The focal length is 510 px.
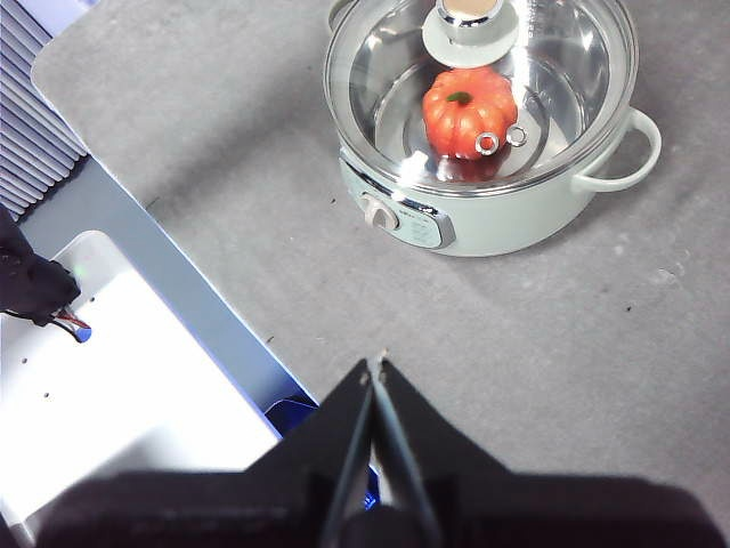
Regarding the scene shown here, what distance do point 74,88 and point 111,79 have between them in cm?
5.2

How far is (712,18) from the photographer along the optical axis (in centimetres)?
53.3

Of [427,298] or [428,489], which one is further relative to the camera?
[427,298]

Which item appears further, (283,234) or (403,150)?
(283,234)

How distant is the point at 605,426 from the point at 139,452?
1.360 feet

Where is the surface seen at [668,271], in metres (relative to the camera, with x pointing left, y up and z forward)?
(-0.258, 0.001, 0.453)

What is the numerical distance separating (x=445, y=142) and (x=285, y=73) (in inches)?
10.44

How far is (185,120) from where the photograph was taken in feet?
2.02

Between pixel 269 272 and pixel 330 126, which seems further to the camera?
pixel 330 126

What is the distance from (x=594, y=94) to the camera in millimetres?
425

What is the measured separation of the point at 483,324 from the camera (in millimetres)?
468

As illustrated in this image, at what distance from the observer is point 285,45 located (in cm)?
62.9

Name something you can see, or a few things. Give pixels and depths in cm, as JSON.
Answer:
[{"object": "pot", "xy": [502, 217], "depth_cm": 39.4}, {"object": "pumpkin", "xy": [470, 112], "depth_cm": 42.6}, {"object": "lid", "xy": [479, 87], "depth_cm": 42.9}]

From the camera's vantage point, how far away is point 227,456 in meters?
0.47

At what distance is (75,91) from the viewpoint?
0.67 meters

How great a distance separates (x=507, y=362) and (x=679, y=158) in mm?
256

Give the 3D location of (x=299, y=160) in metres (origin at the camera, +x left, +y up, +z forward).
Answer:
(0.082, 0.124, 0.568)

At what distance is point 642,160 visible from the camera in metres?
0.49
